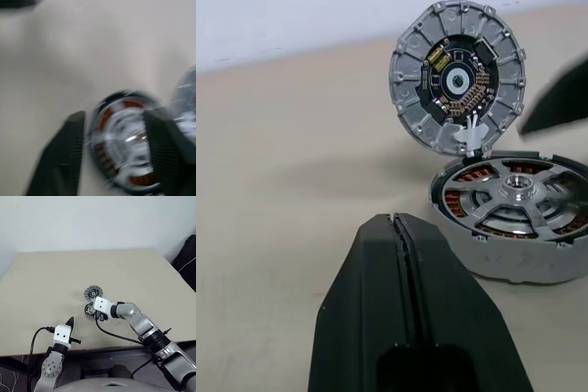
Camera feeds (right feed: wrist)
required jaw opening for the lid at <458, 78>:
3.4 inches
larger camera distance the housing at <524, 237> or the rotor at <517, 196>:
the rotor
